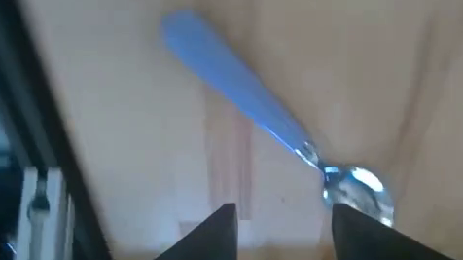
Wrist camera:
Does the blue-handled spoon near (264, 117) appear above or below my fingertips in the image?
above

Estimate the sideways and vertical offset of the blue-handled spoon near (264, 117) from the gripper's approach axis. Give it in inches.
left 0.2 in and up 1.0 in

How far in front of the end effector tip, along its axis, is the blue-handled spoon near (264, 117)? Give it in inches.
2.4 in

